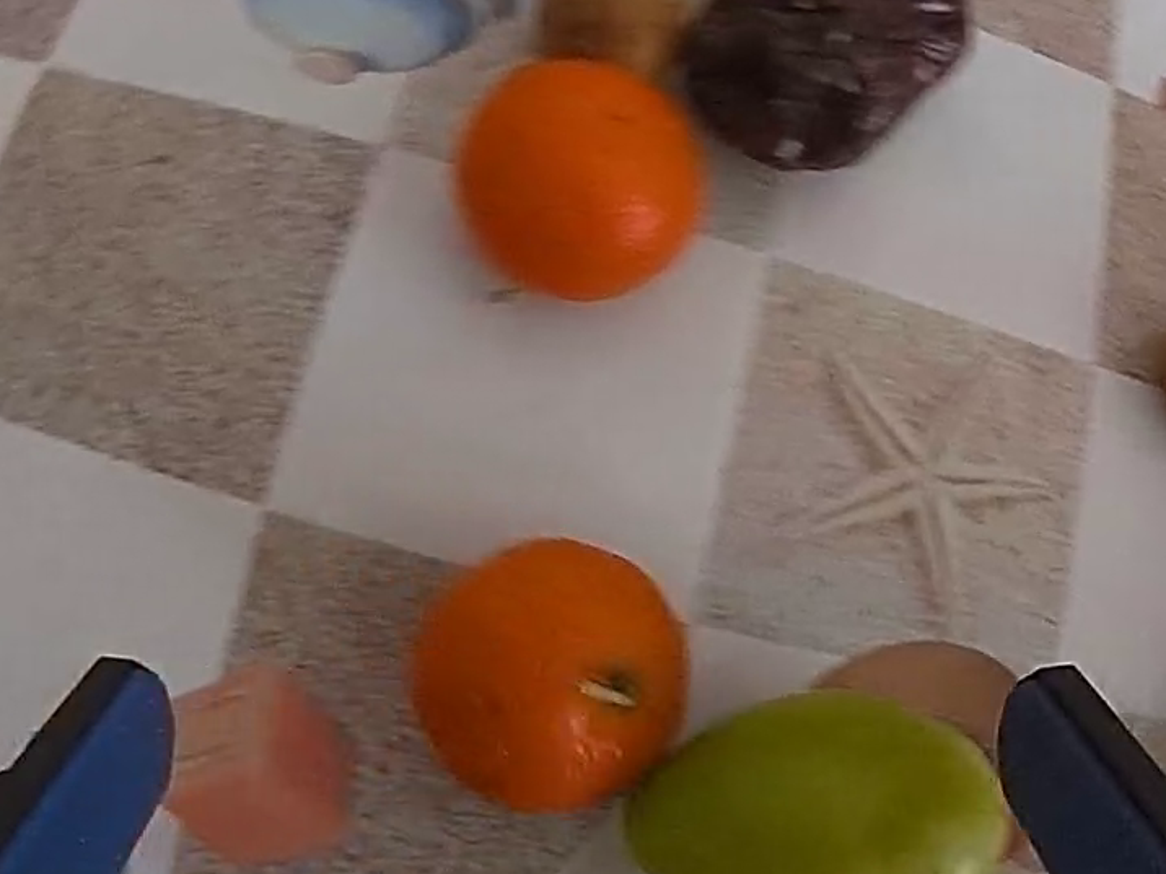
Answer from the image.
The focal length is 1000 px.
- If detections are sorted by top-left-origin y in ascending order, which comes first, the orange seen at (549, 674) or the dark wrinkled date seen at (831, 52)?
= the dark wrinkled date
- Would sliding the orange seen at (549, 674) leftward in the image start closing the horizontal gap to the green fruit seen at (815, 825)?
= no
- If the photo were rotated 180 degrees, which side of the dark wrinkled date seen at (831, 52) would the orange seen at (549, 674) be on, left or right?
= right
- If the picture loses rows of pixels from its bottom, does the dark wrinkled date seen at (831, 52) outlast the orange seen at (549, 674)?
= yes
